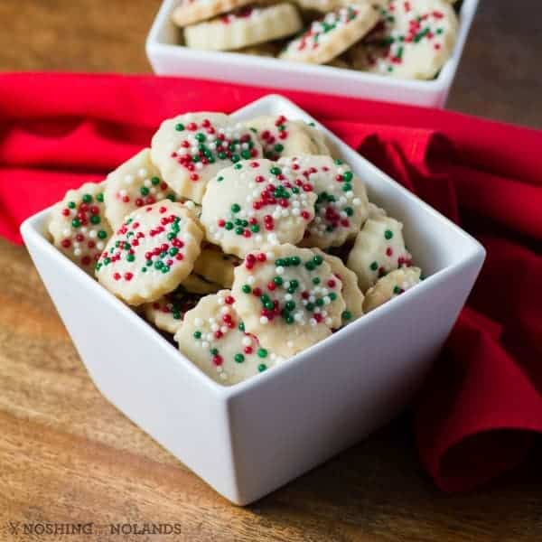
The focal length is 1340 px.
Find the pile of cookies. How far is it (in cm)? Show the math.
Location: (236, 240)
Opposite edges: (51, 213), (417, 270)
Size in pixels = sqrt((417 - 51)^2 + (270 - 213)^2) = 370 px
Actual size: about 11.4 cm
Depth = focal length * actual size / size in pixels = 1340 * 11.4 / 370 = 41.3 cm
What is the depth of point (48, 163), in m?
0.513
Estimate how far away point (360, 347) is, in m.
0.396
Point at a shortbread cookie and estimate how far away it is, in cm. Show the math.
Location: (256, 206)
Opposite edges: (201, 219), (315, 194)
Size in pixels = sqrt((315 - 201)^2 + (219 - 194)^2) = 117 px
Actual size: about 3.5 cm
Depth = focal length * actual size / size in pixels = 1340 * 3.5 / 117 = 40.1 cm
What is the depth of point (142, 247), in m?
0.411
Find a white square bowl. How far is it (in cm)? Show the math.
Location: (288, 391)
Opposite edges: (104, 391), (458, 312)
Size in pixels = sqrt((458 - 104)^2 + (391 - 312)^2) = 363 px
Actual size: about 11.2 cm
Depth = focal length * actual size / size in pixels = 1340 * 11.2 / 363 = 41.3 cm
